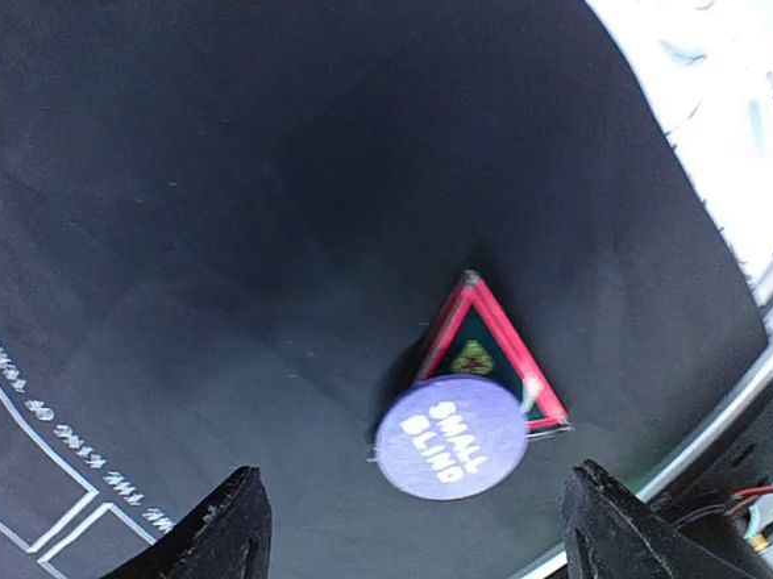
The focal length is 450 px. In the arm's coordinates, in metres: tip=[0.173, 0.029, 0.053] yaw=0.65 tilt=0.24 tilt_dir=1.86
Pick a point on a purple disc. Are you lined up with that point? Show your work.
Purple disc: at (451, 437)
Going straight down, the gripper lands at: (406, 419)
Error right in the picture: about 0.013 m
Error up in the picture: about -0.007 m
Picture right, in the arm's axes = (cos(yaw), sin(yaw)) = (cos(0.65), sin(0.65)) = (0.796, 0.605)
Picture up, in the arm's axes = (-sin(yaw), cos(yaw)) = (-0.605, 0.796)
Move = error right * picture right + error up * picture up = 0.013 * (0.796, 0.605) + (-0.007) * (-0.605, 0.796) = (0.015, 0.002) m
Goal = tip + move = (0.173, 0.029) + (0.015, 0.002) = (0.188, 0.031) m
Length of the move = sqrt(0.015^2 + 0.002^2) = 0.015 m
Lined up (within 0.02 m)? 0.015 < 0.02, so yes
